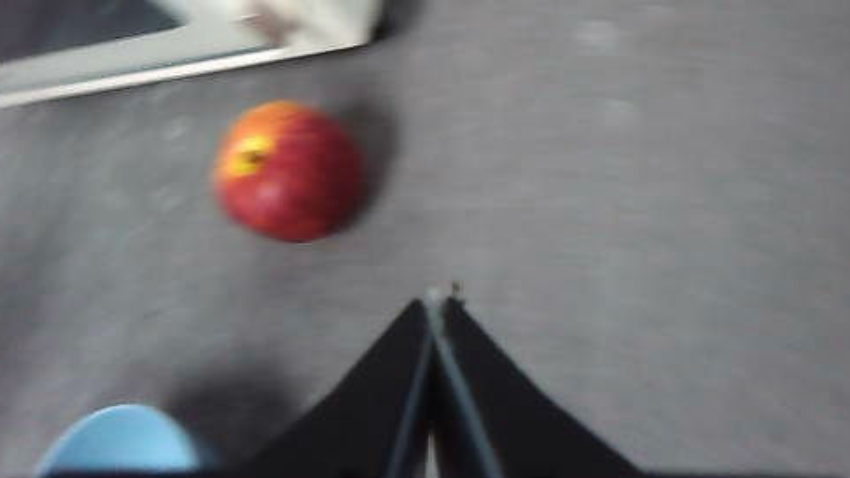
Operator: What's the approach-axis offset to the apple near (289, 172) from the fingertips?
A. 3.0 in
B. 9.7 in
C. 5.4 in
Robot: B
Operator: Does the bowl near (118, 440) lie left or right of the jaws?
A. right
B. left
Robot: B
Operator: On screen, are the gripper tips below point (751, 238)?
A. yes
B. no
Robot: A
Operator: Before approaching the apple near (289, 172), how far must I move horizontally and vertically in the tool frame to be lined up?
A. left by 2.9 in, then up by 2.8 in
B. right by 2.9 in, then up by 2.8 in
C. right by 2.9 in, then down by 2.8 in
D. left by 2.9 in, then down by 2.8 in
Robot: D
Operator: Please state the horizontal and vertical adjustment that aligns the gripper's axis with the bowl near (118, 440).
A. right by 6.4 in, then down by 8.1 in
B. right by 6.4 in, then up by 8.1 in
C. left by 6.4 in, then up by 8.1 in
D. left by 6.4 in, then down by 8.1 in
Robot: D
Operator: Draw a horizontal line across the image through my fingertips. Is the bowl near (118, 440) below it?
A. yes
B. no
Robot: A
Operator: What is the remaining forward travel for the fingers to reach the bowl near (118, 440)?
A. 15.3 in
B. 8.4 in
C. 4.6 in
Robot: B
